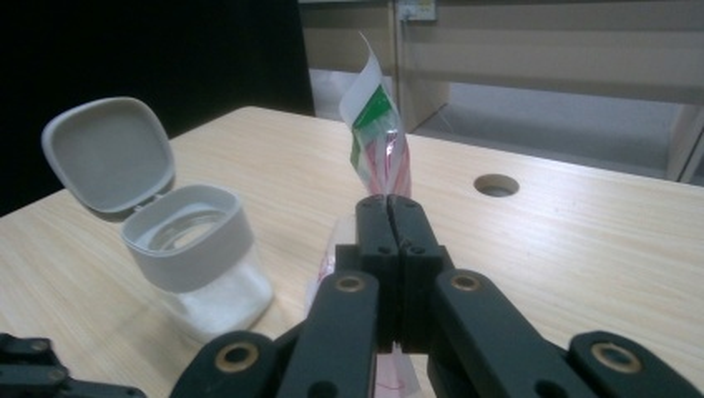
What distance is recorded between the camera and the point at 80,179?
24.2 centimetres

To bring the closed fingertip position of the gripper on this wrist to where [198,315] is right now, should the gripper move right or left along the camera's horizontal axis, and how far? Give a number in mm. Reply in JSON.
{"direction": "left", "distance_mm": 122}

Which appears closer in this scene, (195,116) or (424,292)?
(424,292)

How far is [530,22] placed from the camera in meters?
1.40

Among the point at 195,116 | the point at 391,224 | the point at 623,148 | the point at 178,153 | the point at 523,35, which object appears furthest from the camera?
the point at 623,148

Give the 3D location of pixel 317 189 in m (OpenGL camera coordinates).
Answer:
(-0.042, 0.012, -0.458)

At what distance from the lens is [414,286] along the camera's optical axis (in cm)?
7.9

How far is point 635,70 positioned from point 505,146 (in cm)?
61.6

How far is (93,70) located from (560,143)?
1.91 m

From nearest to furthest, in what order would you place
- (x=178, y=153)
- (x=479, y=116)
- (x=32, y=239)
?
(x=32, y=239), (x=178, y=153), (x=479, y=116)

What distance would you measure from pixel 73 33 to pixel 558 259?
1068 mm

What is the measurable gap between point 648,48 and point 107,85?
5.567 feet

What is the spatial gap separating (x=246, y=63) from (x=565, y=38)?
47.08 inches

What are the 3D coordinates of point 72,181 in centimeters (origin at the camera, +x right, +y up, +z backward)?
(-18.5, 1.2, -23.8)

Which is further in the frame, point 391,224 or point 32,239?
point 32,239

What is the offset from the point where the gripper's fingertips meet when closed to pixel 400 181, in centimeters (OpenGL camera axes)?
(1.2, 1.4, -3.8)

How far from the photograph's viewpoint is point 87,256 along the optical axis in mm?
399

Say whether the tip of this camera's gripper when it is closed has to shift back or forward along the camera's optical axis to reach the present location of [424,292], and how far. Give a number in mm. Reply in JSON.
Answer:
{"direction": "back", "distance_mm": 33}

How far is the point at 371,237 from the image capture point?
3.44 inches

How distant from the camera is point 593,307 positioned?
0.28 metres

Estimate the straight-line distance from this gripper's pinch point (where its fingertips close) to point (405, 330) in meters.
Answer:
0.04

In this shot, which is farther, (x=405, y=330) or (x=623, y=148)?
(x=623, y=148)

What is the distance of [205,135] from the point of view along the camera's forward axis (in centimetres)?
64.5

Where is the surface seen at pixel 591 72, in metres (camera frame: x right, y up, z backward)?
(0.922, 0.487, -1.372)

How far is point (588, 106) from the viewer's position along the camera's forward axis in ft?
6.85

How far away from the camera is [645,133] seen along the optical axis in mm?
1783

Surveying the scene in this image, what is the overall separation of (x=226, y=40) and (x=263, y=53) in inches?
7.14
